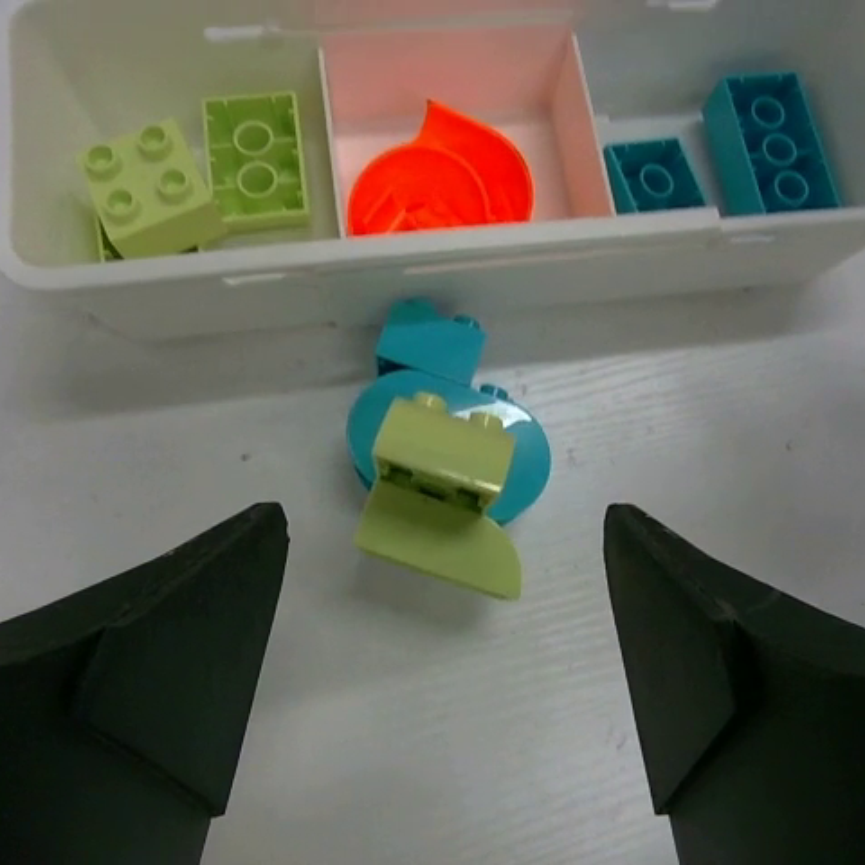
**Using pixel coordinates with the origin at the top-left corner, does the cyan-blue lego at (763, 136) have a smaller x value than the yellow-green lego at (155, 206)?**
No

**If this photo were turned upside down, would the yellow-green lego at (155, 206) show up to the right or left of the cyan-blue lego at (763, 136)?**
Right

